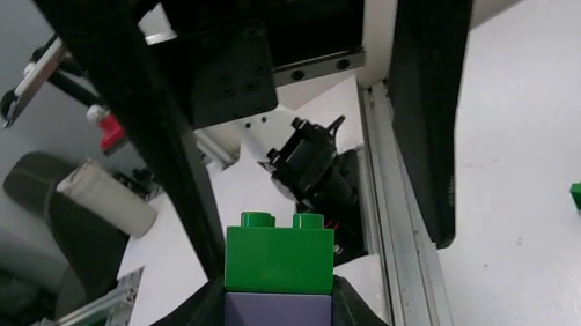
Input: Would the light purple lego located at 267,325 have a bigger row number than the green lego located at 270,259 in an image array where row 0 is the top?
Output: Yes
Input: Reading the picture upward from its lower edge, which comes last, the light purple lego located at 267,325 or the green lego located at 270,259?
Output: The green lego
